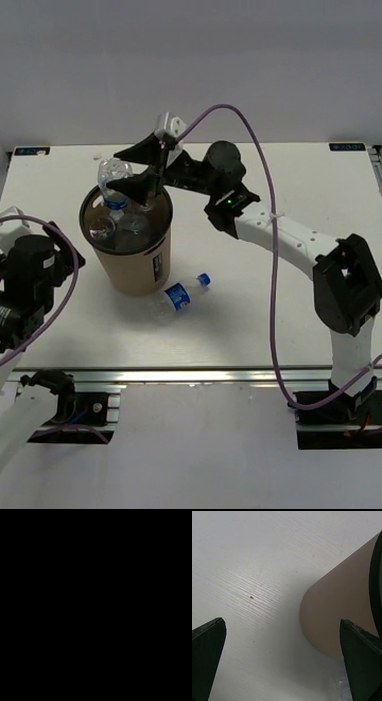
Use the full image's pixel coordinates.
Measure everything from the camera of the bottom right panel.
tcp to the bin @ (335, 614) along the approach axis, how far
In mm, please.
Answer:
About 69 mm.
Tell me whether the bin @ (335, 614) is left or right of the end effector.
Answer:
Right.
